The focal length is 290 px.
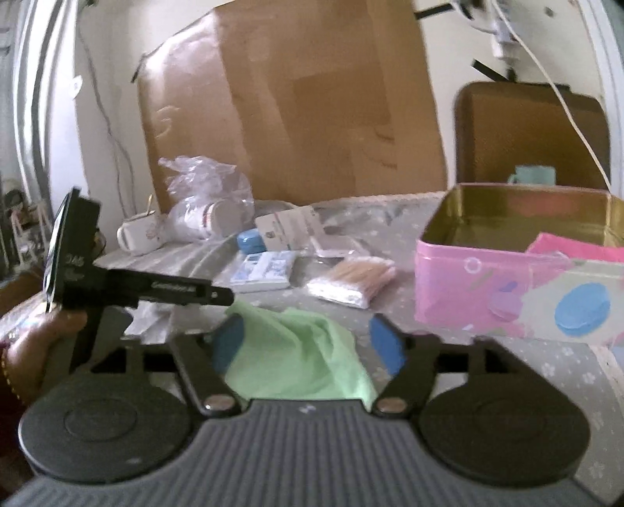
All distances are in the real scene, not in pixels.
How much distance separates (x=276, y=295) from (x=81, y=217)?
21.0 centimetres

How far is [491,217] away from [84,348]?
1.753ft

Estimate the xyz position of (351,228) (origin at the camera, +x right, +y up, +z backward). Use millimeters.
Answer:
(82, 36, -509)

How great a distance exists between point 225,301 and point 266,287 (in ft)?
0.235

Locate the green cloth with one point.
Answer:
(288, 350)

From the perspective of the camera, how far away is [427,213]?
1.623 ft

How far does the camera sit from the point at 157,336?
26.1 cm

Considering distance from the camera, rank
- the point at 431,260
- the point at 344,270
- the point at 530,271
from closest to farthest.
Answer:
the point at 530,271, the point at 431,260, the point at 344,270

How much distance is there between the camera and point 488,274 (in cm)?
16.1

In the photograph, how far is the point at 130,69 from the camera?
63.9 centimetres

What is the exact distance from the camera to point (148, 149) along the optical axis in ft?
2.349

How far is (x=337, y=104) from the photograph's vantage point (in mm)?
494

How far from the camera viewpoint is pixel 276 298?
0.998 feet

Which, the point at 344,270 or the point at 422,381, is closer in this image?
the point at 422,381

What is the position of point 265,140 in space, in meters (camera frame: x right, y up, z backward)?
(-0.081, 0.225, -0.577)

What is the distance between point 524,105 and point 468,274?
41.2 centimetres

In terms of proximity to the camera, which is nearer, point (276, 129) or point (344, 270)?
point (344, 270)

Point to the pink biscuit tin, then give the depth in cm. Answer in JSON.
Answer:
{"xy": [488, 289], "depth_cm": 16.5}

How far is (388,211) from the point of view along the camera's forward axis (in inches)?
20.98
